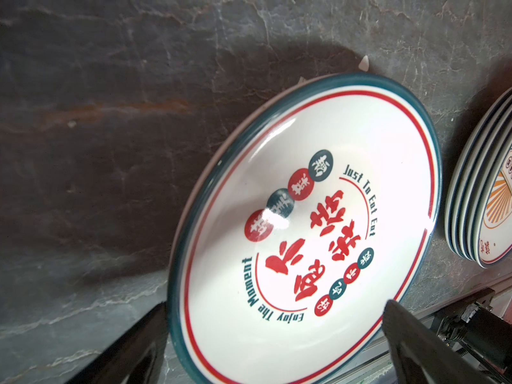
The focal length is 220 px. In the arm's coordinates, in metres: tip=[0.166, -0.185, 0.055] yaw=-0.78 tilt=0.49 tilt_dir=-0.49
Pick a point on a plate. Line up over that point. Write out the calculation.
Plate: at (307, 224)
Going straight down, the gripper lands at: (246, 267)
Offset right in the picture ≈ 0.045 m
Offset up in the picture ≈ 0.013 m
Picture right, in the arm's axes = (cos(yaw), sin(yaw)) = (cos(-0.78), sin(-0.78)) = (0.711, -0.703)
Picture up, in the arm's axes = (-sin(yaw), cos(yaw)) = (0.703, 0.711)
Move = offset right × picture right + offset up × picture up = 0.045 × (0.711, -0.703) + 0.013 × (0.703, 0.711) = (0.041, -0.022) m
Goal = tip + move = (0.166, -0.185) + (0.041, -0.022) = (0.207, -0.207) m
Length of the move = √(0.041² + (-0.022)²) = 0.047 m
Lined up before the move (within 0.02 m)? 0.047 ≥ 0.02, so no
